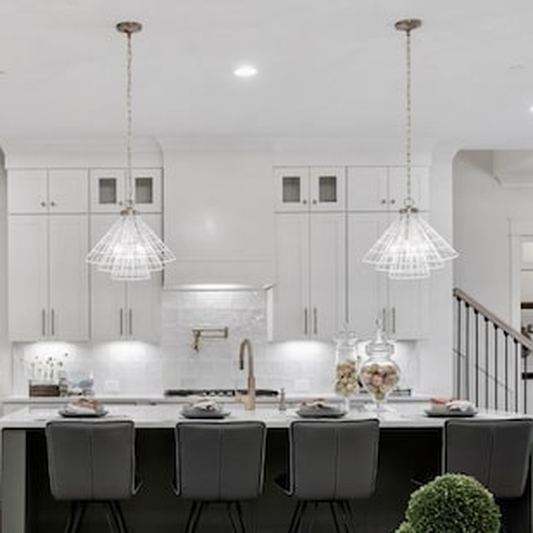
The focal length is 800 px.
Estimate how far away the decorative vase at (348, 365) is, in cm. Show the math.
Opposite edges: (346, 332), (346, 400)
Real size: about 37.1 cm
Size in pixels = 400 - 332 = 68 px
Depth = focal length * real size / size in pixels = 800 * 37.1 / 68 = 436.5 cm
